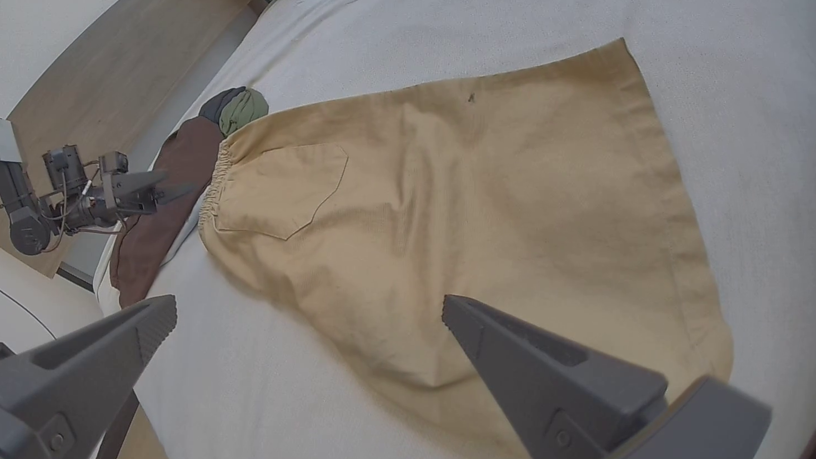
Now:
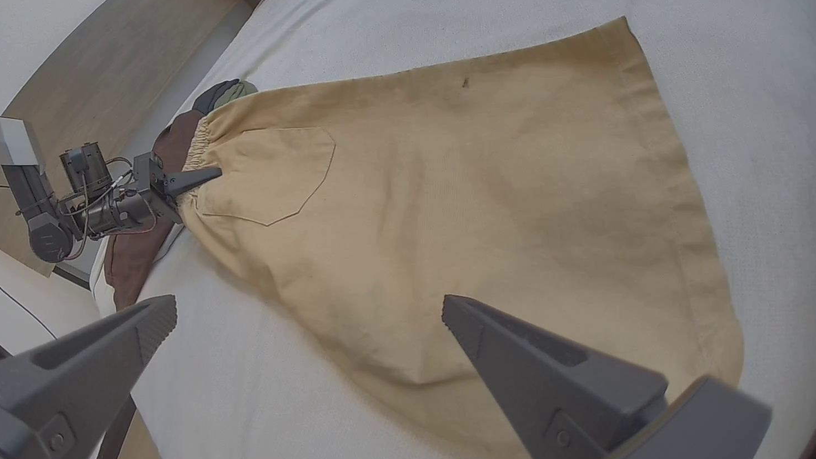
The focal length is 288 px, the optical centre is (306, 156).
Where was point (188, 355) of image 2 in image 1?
[197, 359]
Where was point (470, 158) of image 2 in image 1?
[476, 171]
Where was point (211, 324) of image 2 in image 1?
[221, 329]
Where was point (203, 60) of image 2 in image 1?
[208, 66]
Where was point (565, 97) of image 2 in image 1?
[566, 114]
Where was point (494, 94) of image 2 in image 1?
[498, 110]
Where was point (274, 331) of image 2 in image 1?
[285, 335]
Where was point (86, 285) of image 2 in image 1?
[89, 287]
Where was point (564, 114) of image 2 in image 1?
[565, 131]
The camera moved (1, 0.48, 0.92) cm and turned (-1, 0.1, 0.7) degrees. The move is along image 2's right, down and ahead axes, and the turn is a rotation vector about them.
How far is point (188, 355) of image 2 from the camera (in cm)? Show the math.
In image 1: (197, 359)
Lens distortion: too large to triangulate
Estimated depth ≈ 26.3 cm
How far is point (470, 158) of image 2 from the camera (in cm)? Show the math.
In image 1: (476, 171)
Lens distortion: too large to triangulate
Estimated depth ≈ 19.0 cm
